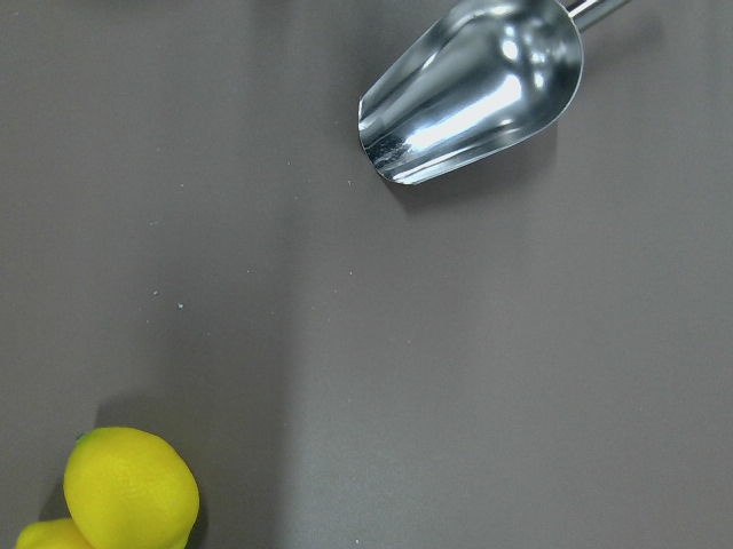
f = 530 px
Operator: I'd like the distance from the camera to the spot at pixel x=598, y=494. Use a full sentence.
Robot: The camera sees the spot at pixel x=598, y=494 at a depth of 36.0 cm.
Operator: What's the depth to the spot at pixel x=631, y=403? Use a full sentence.
Robot: The camera depth at the spot at pixel x=631, y=403 is 36.2 cm.
Operator: Find the real distance, not the image one, between the spot at pixel x=36, y=71 and the spot at pixel x=631, y=403. Use a full sentence.
Robot: distance from the spot at pixel x=36, y=71 to the spot at pixel x=631, y=403 is roughly 47.2 cm
Operator: What depth does the camera see the spot at pixel x=332, y=402 at? Use a full sentence.
Robot: The camera is separated from the spot at pixel x=332, y=402 by 36.2 cm.
Operator: What is the distance between the spot at pixel x=598, y=494 and the spot at pixel x=190, y=357, measured point to point? Use a full sentence.
Robot: Between the spot at pixel x=598, y=494 and the spot at pixel x=190, y=357, the distance is 29.4 cm.
Operator: Any idea how far the spot at pixel x=332, y=402 is from the spot at pixel x=496, y=56? Use a full sentence.
Robot: The segment joining the spot at pixel x=332, y=402 and the spot at pixel x=496, y=56 has a length of 25.1 cm.
